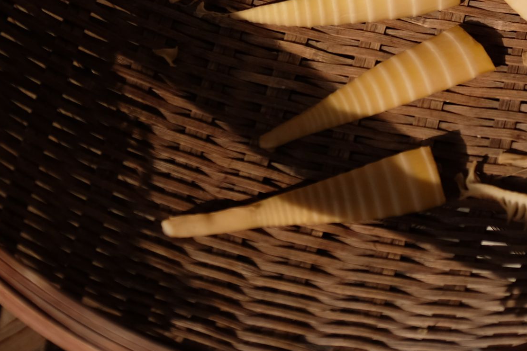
[INFO] the bamboo shoot near (331, 198) span: 0.157 metres.
[INFO] the round bamboo basket camera range: 0.832 metres.
[INFO] the bamboo shoot near (331, 198) camera depth: 0.792 metres.
